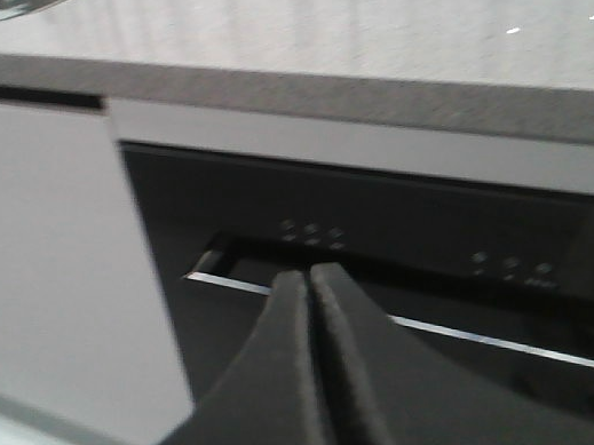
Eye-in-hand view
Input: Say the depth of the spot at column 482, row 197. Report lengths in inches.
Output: approx. 17.6 in
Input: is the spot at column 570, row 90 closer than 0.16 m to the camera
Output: nope
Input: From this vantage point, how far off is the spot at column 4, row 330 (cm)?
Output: approx. 90.0 cm
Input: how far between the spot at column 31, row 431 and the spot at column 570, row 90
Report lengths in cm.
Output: approx. 108.9 cm
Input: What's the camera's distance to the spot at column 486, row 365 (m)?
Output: approx. 0.519 m
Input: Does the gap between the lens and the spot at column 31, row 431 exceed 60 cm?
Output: yep
